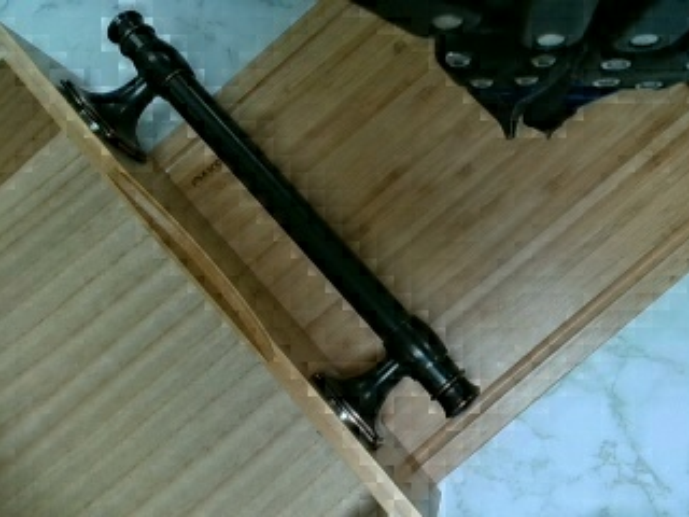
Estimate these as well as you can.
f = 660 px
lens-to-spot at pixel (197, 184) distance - 46 cm
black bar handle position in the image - (296, 227)
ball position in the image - No ball visible
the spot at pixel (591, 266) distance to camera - 41 cm
